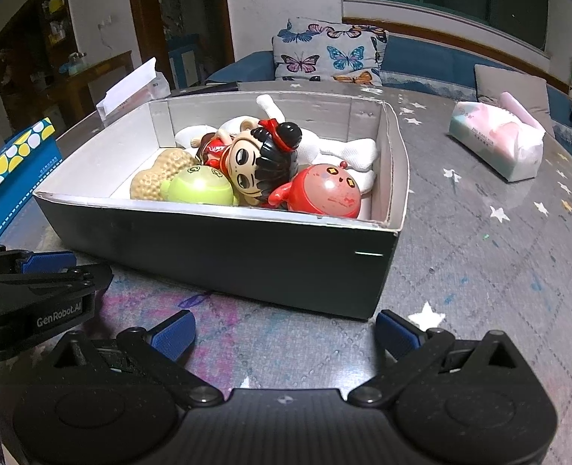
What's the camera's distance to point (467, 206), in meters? 0.227 m
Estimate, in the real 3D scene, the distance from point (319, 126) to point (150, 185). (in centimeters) 17.3 cm
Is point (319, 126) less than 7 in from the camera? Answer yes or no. no
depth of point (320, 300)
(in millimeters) 151 mm
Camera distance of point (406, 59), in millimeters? 1414 mm
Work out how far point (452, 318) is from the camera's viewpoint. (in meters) 0.152 m
